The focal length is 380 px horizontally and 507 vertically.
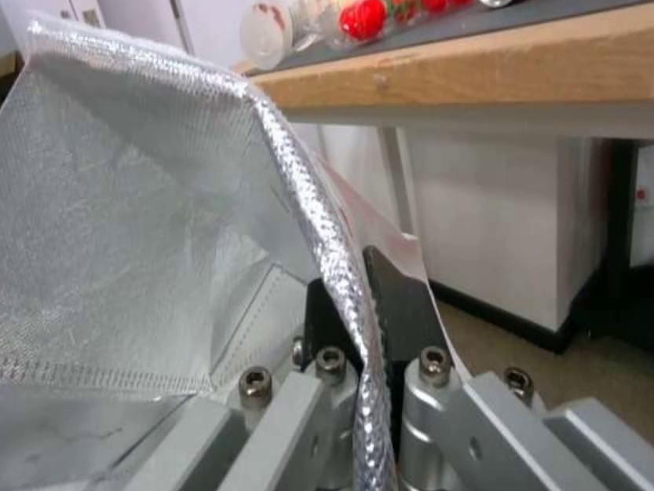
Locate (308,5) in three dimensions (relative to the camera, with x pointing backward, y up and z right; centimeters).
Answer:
(-51.1, 24.0, -2.4)

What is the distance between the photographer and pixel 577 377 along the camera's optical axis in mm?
942

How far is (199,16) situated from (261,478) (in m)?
1.349

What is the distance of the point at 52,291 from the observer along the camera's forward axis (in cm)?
16.7

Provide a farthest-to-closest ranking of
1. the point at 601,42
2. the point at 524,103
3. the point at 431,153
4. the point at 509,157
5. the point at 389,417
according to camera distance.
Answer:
1. the point at 431,153
2. the point at 509,157
3. the point at 524,103
4. the point at 601,42
5. the point at 389,417

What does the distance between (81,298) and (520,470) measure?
0.181 meters

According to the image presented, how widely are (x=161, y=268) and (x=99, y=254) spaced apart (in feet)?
0.087

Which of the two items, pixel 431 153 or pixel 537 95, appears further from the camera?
pixel 431 153

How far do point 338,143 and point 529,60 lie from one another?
131.4cm

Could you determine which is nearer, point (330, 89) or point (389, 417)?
point (389, 417)

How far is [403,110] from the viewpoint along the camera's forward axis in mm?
249

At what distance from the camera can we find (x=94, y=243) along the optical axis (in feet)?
0.558

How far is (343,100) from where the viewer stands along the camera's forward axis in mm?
296

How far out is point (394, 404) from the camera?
10.1cm

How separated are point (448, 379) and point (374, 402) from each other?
0.063 ft

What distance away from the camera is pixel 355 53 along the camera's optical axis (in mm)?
337

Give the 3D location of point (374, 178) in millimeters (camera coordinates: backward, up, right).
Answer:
(-1372, 178, 170)

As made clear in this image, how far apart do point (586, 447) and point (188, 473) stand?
0.244 feet

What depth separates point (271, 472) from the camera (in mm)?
65

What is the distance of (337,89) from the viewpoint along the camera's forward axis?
29.7 centimetres

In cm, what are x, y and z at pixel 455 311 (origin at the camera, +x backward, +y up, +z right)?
(-123.9, -16.1, 41.8)

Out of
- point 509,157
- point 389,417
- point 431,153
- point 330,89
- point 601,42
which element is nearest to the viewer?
point 389,417

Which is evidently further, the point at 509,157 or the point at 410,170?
the point at 410,170
